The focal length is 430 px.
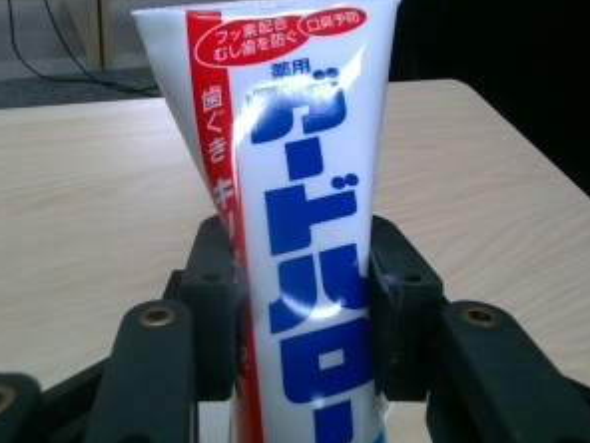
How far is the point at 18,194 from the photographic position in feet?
0.974

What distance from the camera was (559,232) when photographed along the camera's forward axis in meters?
0.446

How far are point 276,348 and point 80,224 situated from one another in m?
0.261

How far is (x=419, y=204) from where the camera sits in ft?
1.360

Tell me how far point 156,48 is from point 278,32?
0.024 m

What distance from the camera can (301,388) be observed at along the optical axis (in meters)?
0.085

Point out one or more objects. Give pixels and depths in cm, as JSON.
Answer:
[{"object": "tube", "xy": [299, 208], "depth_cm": 8.5}]

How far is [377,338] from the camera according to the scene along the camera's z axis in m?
0.086

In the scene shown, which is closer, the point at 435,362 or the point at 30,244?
the point at 435,362

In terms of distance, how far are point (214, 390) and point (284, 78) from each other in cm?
6.0

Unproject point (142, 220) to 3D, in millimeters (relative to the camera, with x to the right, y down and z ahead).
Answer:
(-114, -1, 315)

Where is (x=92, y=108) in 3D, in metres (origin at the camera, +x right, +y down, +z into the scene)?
(-0.182, -0.101, 0.371)

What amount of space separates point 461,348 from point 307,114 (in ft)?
0.158

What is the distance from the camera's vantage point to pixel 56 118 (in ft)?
1.154

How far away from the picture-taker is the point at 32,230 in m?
0.283

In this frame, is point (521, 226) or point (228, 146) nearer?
point (228, 146)

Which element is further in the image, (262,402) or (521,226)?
(521,226)

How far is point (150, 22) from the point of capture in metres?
0.081
